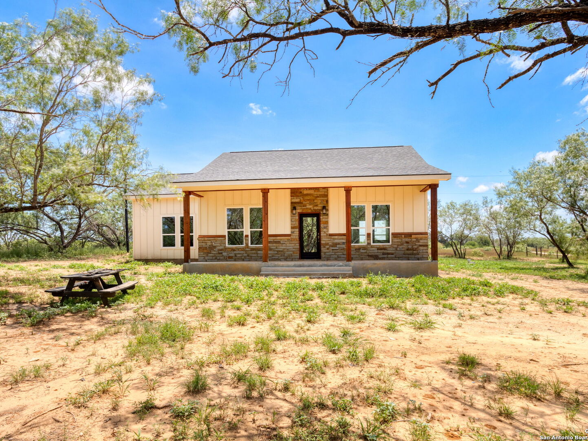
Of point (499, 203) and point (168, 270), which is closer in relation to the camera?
point (168, 270)

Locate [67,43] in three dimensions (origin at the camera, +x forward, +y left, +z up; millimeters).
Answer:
(6907, 5160, 4045)

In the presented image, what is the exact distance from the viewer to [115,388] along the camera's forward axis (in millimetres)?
2968

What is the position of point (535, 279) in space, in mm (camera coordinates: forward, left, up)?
(10427, -8491, -2096)

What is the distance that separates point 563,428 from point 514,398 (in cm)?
44

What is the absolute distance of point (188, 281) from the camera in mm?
8782

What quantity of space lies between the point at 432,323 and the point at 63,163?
9362mm

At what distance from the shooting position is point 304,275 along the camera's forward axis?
414 inches

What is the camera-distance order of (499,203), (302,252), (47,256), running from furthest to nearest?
(499,203) > (47,256) > (302,252)

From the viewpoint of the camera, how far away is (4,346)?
162 inches

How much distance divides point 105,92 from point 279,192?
6710mm

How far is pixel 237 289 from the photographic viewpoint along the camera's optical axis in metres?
7.66

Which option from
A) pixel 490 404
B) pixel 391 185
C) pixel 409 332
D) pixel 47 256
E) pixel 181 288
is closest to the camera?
pixel 490 404

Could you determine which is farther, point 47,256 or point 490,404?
point 47,256

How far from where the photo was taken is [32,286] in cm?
803

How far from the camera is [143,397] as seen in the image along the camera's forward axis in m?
2.79

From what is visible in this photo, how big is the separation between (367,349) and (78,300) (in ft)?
20.4

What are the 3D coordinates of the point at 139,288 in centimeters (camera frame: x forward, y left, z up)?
(773, 397, -175)

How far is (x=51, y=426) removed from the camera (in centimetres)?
239

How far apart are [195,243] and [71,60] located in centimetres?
904

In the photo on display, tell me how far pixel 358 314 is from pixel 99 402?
13.4 feet

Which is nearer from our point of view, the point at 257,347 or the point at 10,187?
the point at 257,347

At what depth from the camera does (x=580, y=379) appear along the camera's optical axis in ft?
9.94
